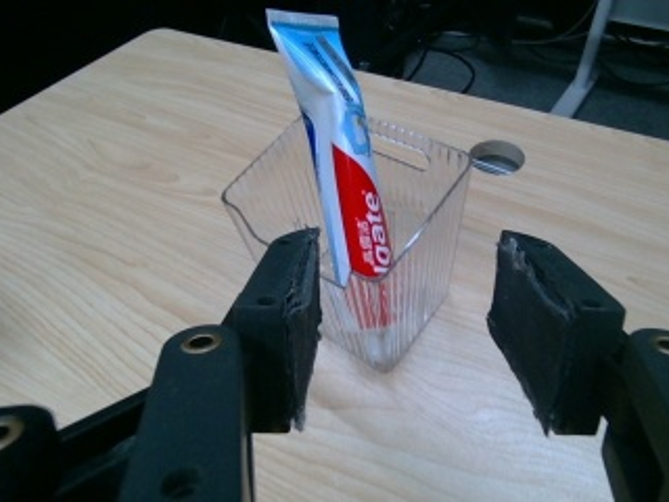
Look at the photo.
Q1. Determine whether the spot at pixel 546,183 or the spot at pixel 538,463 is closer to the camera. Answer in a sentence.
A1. Between the spot at pixel 546,183 and the spot at pixel 538,463, the one that comes first in depth is the spot at pixel 538,463.

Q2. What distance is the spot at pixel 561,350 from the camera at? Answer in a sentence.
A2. In this image, the depth of the spot at pixel 561,350 is roughly 7.3 cm.

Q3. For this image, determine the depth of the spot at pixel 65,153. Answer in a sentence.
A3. The picture puts the spot at pixel 65,153 at a depth of 49.4 cm.

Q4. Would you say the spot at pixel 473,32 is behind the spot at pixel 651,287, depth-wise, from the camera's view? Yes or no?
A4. Yes.

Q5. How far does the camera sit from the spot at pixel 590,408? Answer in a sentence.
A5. The spot at pixel 590,408 has a depth from the camera of 7.5 cm.

